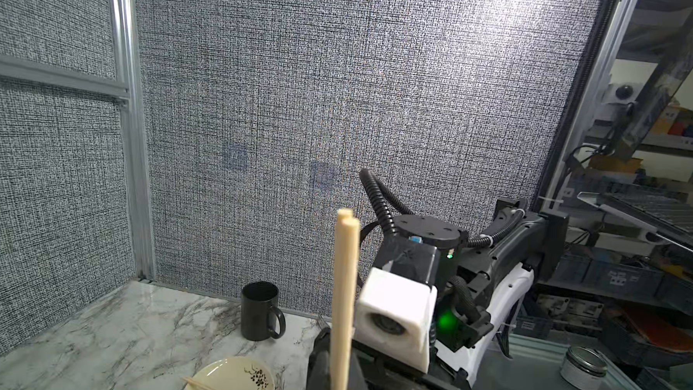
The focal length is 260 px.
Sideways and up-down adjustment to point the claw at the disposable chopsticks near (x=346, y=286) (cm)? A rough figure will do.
right by 0 cm / up by 4 cm

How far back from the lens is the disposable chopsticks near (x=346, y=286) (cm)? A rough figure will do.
roughly 7 cm

